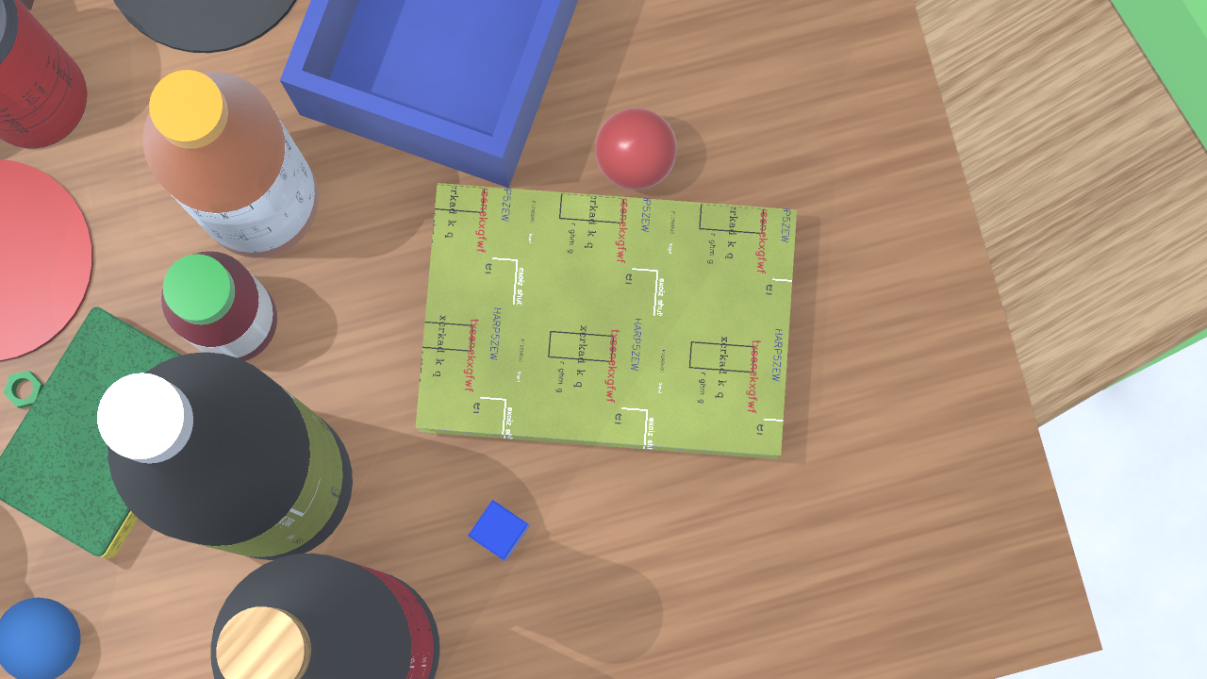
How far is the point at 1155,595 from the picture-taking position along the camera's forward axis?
5.497 feet

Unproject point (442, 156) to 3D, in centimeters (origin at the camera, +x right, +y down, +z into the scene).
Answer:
(-7.8, -8.9, 103.9)

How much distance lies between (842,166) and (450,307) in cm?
20.7

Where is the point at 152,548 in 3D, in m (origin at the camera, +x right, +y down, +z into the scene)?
(-0.218, 0.101, 1.035)

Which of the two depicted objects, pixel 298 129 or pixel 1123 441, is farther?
pixel 1123 441

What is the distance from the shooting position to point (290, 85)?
100.2cm

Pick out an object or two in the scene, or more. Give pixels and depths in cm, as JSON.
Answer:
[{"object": "bottle", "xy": [229, 162], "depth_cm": 90.8}, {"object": "book", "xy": [607, 321], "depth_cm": 103.0}]

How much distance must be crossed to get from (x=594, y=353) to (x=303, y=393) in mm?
145

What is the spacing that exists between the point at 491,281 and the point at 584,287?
45mm

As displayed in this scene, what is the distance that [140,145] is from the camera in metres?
1.06

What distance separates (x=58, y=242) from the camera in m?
1.05

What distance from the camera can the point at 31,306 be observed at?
1048mm

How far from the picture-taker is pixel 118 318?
1022 millimetres

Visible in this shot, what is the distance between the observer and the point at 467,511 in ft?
3.40

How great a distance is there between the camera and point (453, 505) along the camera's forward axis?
1038 mm

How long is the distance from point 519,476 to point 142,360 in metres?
0.19

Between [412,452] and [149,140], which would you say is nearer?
[149,140]

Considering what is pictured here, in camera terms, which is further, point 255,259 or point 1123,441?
point 1123,441
